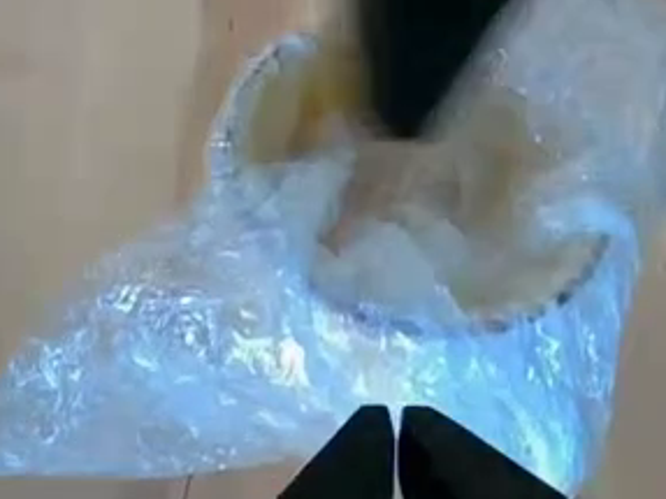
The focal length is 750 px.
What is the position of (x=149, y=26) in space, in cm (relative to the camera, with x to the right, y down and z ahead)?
(-7.8, -9.4, 32.6)

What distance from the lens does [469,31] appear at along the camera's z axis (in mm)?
112

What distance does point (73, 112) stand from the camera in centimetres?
29.5

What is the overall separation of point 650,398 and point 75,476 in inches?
7.69

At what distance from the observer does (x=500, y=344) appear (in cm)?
14.5

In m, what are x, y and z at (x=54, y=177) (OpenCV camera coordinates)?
(-0.102, -0.026, 0.277)

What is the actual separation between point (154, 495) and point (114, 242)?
9.2 cm

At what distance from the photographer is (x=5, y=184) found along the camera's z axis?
27.3 cm

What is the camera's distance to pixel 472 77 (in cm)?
11.7

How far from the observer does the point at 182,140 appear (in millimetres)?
296

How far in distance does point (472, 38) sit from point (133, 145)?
0.665 feet

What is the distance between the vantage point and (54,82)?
0.990 feet

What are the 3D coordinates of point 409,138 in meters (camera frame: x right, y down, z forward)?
(0.012, -0.017, 0.121)

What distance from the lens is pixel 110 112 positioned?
297 millimetres

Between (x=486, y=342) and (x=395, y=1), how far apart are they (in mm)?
68

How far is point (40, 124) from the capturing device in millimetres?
289
